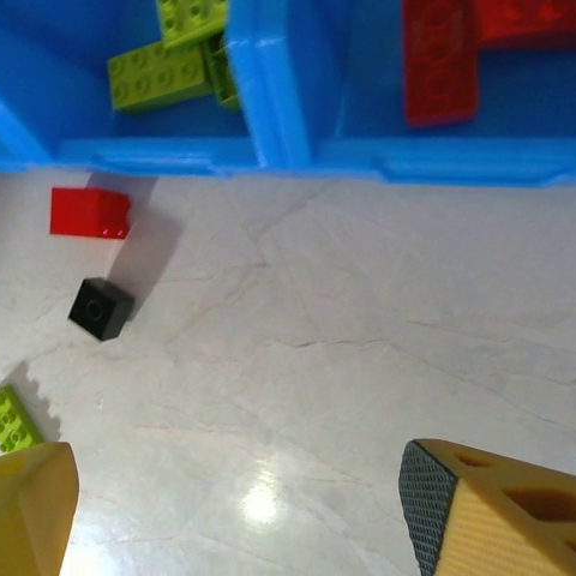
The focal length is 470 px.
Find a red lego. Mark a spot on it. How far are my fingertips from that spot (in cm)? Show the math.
Where the fingertips would meet: at (239, 467), depth ≈ 9.3 cm
Red lego: at (95, 213), depth ≈ 29.4 cm
Forward = object depth - fingertip depth = 29.4 - 9.3 = 20.1 cm
Right of the fingertips ≈ -8.7 cm
Down from the fingertips ≈ -8.3 cm
Distance = √(forward² + right² + down²) = √(20.1² + (-8.7)² + (-8.3)²) = 23.4 cm
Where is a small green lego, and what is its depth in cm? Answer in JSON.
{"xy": [6, 417], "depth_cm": 36.0}
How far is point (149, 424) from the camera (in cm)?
32.6
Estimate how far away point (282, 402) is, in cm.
28.9
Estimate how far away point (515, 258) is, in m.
0.24
